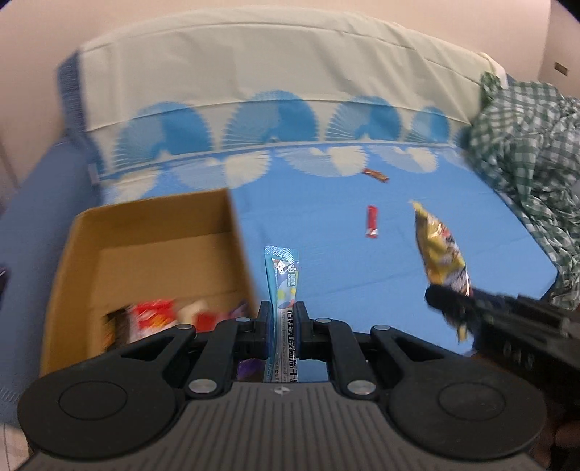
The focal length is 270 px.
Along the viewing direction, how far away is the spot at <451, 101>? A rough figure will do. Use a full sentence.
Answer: The spot at <451, 101> has a depth from the camera of 769 mm.
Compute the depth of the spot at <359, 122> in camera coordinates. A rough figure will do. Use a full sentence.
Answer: The z-distance from the camera to the spot at <359, 122> is 748 mm.
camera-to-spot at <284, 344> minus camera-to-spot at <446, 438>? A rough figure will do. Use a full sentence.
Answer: The spot at <284, 344> sits deeper in the scene than the spot at <446, 438>, by 102 mm.
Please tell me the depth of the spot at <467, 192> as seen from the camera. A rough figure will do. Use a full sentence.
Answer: From the lens, the spot at <467, 192> is about 710 mm away.
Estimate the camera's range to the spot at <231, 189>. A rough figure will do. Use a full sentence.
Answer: Along the camera's viewing axis, the spot at <231, 189> is 633 mm out.
